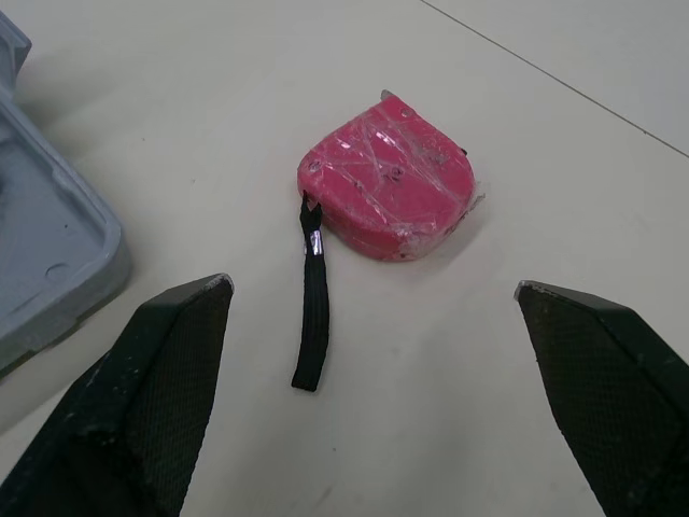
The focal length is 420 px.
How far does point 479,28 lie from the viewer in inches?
9.40

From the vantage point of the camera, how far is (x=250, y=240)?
0.15m

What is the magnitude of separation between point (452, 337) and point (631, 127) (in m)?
0.16

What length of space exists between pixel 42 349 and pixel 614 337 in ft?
0.49

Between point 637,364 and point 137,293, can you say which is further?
point 137,293

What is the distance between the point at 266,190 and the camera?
0.543 feet

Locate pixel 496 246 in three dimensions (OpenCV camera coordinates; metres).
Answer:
(0.059, -0.006, 0.163)

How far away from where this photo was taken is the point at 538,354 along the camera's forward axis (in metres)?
0.09

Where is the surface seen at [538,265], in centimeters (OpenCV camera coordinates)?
(7.4, 0.2, 16.0)

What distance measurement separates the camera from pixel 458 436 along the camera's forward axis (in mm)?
126

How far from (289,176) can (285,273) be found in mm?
44

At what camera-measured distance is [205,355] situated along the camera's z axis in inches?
3.28

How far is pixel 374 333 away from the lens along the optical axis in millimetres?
141

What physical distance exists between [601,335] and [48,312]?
13.2 centimetres

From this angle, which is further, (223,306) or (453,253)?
(453,253)

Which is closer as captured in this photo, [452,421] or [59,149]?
[452,421]

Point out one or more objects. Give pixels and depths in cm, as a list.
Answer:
- tape measure (389, 178): 15.4 cm

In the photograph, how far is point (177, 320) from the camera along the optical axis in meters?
0.07
